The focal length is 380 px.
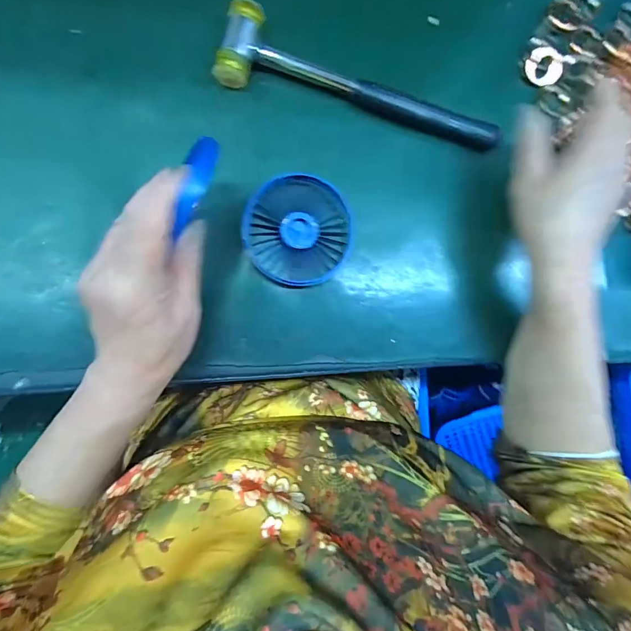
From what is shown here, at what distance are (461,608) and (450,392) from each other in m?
0.646

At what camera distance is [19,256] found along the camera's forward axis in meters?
0.288

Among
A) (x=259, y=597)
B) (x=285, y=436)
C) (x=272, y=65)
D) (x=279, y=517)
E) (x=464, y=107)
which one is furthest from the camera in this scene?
(x=464, y=107)

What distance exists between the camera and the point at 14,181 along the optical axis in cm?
28.8

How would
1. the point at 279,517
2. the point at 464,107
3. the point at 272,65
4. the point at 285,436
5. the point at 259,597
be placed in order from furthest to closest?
1. the point at 464,107
2. the point at 272,65
3. the point at 285,436
4. the point at 279,517
5. the point at 259,597

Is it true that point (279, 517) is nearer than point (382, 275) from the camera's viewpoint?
Yes

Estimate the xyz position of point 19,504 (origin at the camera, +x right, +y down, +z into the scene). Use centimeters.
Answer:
(-19.7, 12.6, 25.4)

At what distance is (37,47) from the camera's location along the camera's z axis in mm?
293

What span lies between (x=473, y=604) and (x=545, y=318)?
0.212m

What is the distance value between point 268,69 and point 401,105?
112 mm

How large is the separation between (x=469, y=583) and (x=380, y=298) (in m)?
0.205

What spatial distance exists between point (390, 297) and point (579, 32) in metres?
0.303

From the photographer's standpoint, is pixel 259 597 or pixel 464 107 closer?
pixel 259 597

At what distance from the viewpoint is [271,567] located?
18.2 cm

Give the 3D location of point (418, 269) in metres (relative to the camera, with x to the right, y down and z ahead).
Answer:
(0.090, -0.040, 0.336)

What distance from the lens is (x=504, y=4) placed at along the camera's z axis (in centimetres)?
35.2

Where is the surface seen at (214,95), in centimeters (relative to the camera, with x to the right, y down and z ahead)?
(-8.1, -17.7, 31.1)

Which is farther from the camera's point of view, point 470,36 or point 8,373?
point 470,36

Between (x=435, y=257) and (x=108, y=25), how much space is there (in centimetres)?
32.5

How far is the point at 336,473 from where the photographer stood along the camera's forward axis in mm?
245

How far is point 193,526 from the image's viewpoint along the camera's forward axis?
210 millimetres

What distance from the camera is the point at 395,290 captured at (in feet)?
1.091

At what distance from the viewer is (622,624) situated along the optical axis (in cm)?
17.8
